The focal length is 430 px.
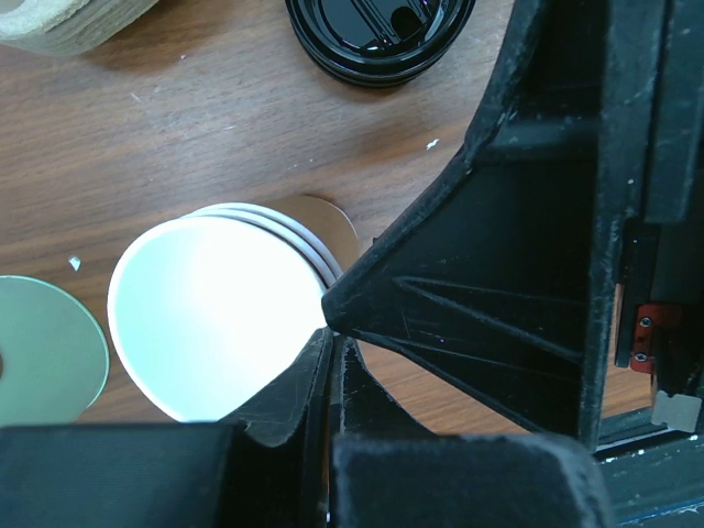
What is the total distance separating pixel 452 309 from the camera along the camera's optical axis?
10.3 centimetres

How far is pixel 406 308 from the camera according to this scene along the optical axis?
11.3 centimetres

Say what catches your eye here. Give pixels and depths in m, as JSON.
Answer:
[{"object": "black lid", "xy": [381, 33], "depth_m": 0.211}]

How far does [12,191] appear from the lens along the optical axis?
0.252 meters

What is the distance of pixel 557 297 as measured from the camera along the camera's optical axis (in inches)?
3.42

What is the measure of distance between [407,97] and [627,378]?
0.837ft

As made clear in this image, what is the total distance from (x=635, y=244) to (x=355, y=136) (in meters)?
0.195

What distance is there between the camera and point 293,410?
3.14 inches

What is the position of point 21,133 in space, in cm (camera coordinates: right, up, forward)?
(-19.4, 7.7, 24.4)

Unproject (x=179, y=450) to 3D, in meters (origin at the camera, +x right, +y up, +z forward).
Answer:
(-0.014, -0.014, 0.032)

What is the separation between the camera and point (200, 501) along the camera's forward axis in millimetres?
30

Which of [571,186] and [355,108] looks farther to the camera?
[355,108]

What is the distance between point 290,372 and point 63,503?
73 millimetres

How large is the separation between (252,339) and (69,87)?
19.7cm

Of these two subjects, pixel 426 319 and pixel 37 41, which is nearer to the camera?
pixel 426 319

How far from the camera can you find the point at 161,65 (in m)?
0.239

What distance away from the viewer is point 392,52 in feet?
0.673

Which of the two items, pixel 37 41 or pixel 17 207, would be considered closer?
pixel 37 41
